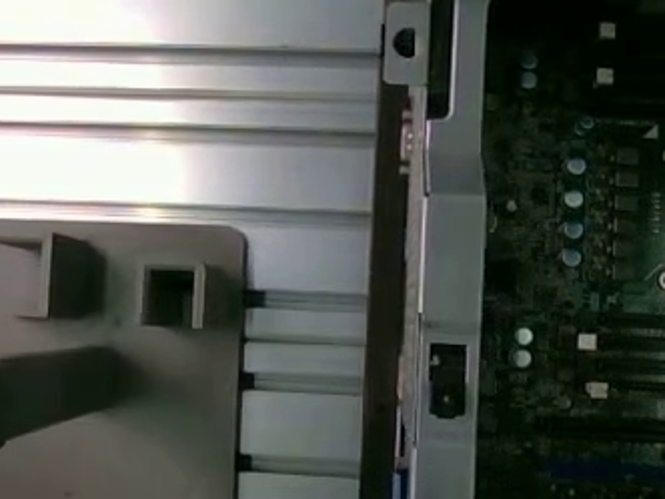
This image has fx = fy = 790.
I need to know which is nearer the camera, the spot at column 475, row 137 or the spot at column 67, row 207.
the spot at column 475, row 137
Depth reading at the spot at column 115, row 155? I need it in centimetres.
39.3 cm
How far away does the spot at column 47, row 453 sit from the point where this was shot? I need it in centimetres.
37.5 cm
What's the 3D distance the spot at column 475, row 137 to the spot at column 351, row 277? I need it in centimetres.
16.2 cm
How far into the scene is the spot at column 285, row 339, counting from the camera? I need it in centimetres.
38.0 cm
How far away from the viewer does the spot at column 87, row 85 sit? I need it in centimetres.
39.7 cm
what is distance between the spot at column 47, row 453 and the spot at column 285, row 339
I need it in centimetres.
12.8 cm
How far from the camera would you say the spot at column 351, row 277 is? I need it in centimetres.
38.1 cm
